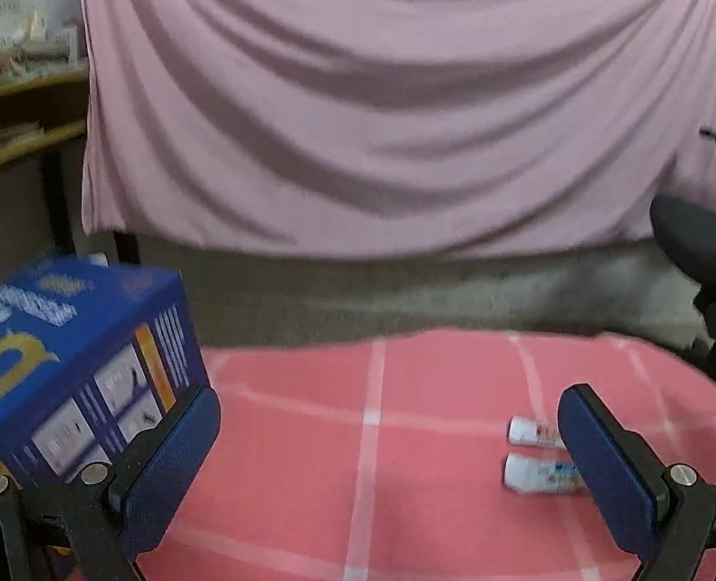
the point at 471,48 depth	0.734 meters.
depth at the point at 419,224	0.937 meters.
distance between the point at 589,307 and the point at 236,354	1.168 meters.
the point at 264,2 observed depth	0.695 meters.
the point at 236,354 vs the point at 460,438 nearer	The point at 460,438.
